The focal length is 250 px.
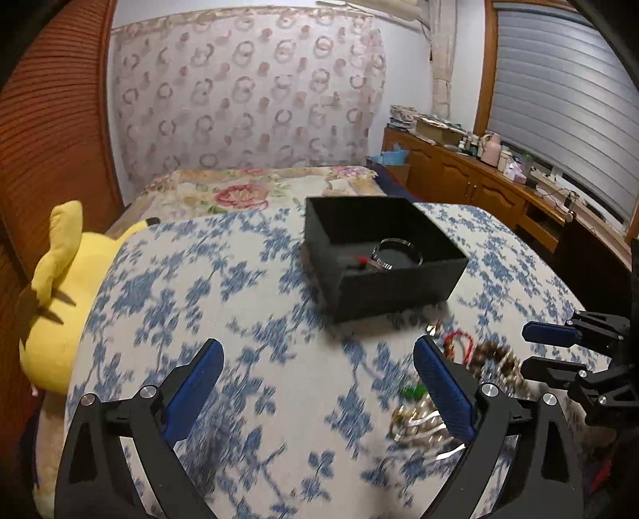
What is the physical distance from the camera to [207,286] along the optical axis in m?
0.226

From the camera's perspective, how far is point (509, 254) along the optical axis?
32.2cm

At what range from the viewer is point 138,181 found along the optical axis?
161.0 centimetres

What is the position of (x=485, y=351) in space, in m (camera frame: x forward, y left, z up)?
(0.174, -0.148, -0.070)

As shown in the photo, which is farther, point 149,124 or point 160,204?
point 149,124

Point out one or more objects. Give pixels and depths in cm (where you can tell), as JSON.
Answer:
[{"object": "black box", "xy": [399, 275], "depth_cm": 18.2}, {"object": "silver bangle", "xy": [397, 253]}]

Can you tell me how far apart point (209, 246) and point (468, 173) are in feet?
5.285

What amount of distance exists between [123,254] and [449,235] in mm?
476

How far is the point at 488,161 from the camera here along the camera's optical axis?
1288 mm

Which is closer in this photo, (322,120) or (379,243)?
(379,243)

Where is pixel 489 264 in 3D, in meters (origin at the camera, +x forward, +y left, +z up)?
(0.293, -0.245, 0.010)

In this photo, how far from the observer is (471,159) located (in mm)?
1340

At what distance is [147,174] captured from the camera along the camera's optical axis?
5.284 ft

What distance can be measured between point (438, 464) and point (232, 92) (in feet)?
7.151

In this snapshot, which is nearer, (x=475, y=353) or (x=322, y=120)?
(x=475, y=353)

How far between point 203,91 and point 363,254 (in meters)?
1.997

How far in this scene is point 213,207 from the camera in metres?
0.948

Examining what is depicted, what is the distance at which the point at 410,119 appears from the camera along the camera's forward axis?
5.695 feet
